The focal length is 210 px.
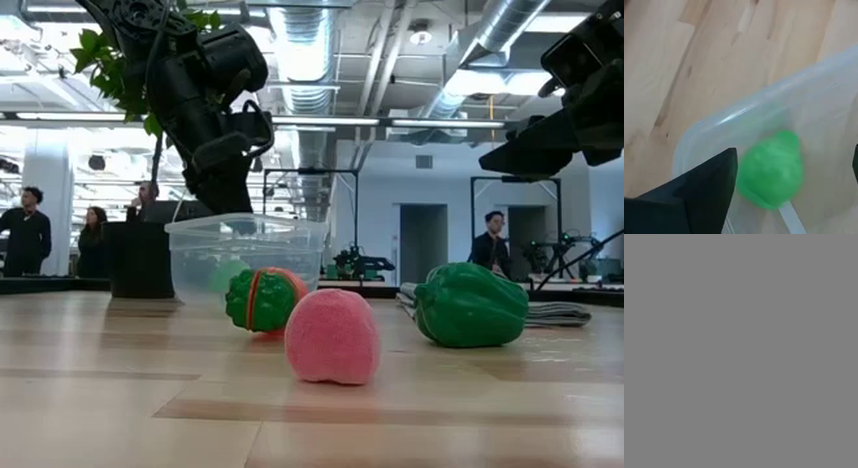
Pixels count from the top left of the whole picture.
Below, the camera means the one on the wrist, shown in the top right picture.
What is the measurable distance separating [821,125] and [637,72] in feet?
0.655

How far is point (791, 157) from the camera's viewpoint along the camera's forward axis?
0.487 ft

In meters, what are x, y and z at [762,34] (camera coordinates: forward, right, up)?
(0.221, 0.023, 0.087)

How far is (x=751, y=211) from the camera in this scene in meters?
0.185

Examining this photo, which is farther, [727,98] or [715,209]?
[727,98]

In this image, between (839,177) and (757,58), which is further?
(757,58)

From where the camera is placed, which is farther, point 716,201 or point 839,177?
point 839,177

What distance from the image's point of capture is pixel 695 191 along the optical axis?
6.6cm

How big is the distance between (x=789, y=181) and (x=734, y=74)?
12.3cm

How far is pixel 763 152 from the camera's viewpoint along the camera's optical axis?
154 mm

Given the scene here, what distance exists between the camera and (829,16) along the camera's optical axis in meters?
0.209

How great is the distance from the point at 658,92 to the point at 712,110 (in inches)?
2.47

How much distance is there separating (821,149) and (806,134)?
20 millimetres

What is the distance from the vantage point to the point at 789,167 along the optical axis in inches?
5.64

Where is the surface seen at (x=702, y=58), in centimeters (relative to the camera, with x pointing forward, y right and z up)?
(23.1, -3.9, 6.2)

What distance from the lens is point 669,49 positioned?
0.242 m

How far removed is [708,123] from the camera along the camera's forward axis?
0.213 meters
